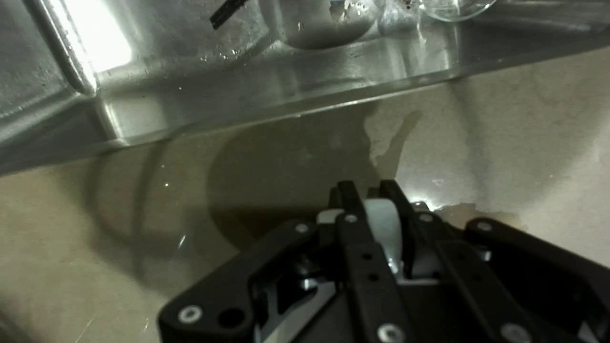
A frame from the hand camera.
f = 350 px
<question>distance from camera to the spot at (254,213)?
A) 4.1 in
B) 2.2 in
C) 14.6 in
D) 7.7 in</question>
<answer>D</answer>
<question>Work out how far the spot at (568,68) is from the camera's viewpoint.
A) 1.6 in
B) 6.7 in
C) 3.3 in</question>
<answer>B</answer>
<question>i need the depth for the spot at (21,64)
A) 28.0 in
B) 17.4 in
C) 10.9 in</question>
<answer>C</answer>
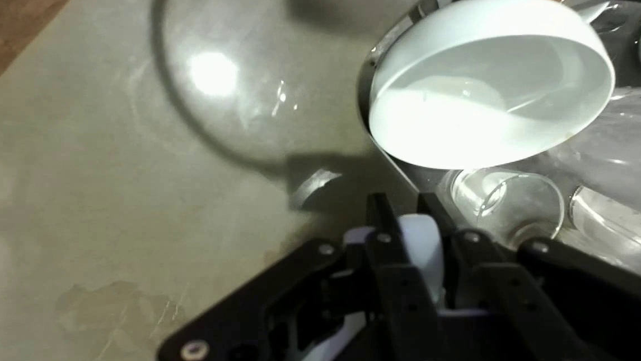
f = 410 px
<question>distance from camera to the spot at (98,153)?
A) 7.3 in
B) 10.6 in
C) 15.4 in</question>
<answer>A</answer>
<question>Work out how far the spot at (547,17) is from the camera's viewpoint.
A) 9.1 in
B) 15.3 in</question>
<answer>A</answer>
<question>i need the depth for the spot at (430,332)
A) 2.1 in
B) 3.1 in
C) 1.5 in</question>
<answer>B</answer>
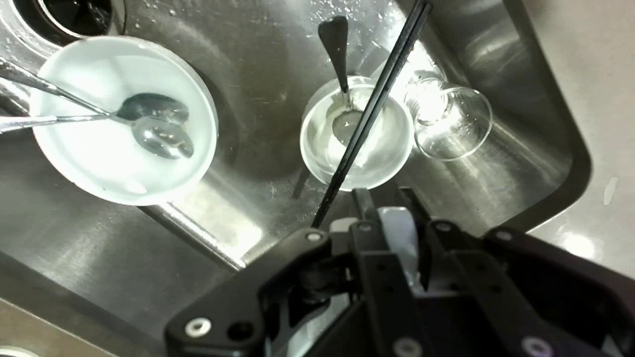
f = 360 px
<question>distance from camera to the spot at (303,204)?
A) 37.2 in
B) 74.4 in
C) 18.6 in
D) 9.3 in</question>
<answer>C</answer>
<question>Work out how far the spot at (376,254) is from the camera's viewpoint.
A) 8.4 in
B) 4.0 in
C) 1.9 in</question>
<answer>B</answer>
<question>i need the depth for the spot at (356,77)
A) 14.1 in
B) 26.3 in</question>
<answer>A</answer>
